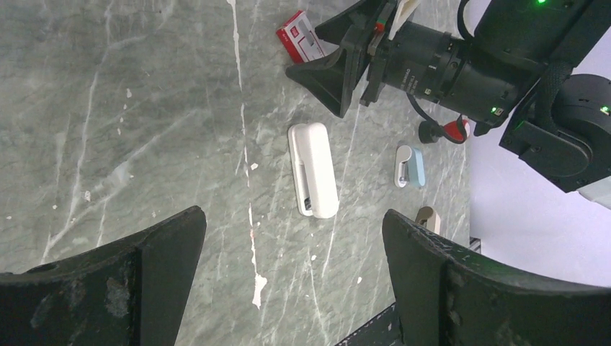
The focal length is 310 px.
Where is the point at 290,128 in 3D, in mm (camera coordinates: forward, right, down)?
(345, -16, -51)

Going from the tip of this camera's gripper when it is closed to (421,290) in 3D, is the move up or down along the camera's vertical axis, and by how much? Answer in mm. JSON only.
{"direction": "down", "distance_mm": 19}

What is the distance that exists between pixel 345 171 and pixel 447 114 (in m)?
0.33

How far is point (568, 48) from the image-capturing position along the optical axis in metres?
0.21

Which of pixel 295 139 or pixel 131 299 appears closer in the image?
pixel 131 299

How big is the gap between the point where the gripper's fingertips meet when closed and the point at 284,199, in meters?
0.20

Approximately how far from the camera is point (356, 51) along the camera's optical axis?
0.24m

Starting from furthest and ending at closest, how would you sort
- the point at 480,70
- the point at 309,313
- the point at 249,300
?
1. the point at 309,313
2. the point at 249,300
3. the point at 480,70

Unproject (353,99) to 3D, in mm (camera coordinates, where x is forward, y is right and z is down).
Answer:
(422, 66, -102)

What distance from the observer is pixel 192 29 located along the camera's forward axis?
0.885 feet

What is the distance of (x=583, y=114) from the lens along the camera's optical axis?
22.2cm

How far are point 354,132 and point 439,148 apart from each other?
0.867 ft

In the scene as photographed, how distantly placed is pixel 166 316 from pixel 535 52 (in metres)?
0.27

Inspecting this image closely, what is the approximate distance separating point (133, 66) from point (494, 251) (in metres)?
0.84

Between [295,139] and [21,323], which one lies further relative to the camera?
[295,139]

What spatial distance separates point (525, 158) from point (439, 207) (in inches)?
15.53

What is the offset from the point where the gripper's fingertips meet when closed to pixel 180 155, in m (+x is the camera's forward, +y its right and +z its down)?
(0.119, -0.101, -0.034)

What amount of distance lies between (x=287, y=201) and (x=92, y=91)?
207 mm

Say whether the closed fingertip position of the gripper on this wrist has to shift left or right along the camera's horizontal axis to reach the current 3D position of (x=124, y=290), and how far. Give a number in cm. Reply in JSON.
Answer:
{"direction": "left", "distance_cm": 4.2}

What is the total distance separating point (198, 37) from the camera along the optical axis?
0.27 metres

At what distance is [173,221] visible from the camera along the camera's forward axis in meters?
0.12

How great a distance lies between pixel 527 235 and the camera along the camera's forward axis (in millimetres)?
703

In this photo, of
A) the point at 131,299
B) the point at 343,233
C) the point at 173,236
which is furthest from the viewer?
the point at 343,233

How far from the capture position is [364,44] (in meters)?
0.24

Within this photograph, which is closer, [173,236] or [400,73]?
[173,236]

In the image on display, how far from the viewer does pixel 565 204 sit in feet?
2.11

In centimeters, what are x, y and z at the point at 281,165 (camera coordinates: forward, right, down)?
(34.3, -2.6, -1.1)
